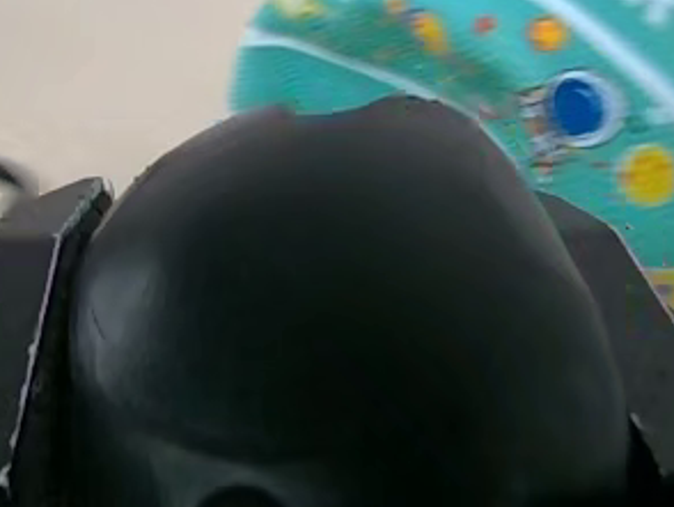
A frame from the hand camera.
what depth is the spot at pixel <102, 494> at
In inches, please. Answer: It's about 2.4 in away.
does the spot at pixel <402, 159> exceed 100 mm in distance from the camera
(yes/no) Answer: No.
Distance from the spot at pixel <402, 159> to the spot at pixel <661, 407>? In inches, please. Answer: Close to 1.0 in.
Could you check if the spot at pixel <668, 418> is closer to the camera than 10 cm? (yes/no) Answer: Yes.
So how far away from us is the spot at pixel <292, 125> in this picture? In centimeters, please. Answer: 7.2 cm.
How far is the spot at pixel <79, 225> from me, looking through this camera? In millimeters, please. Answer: 74 mm, roughly.
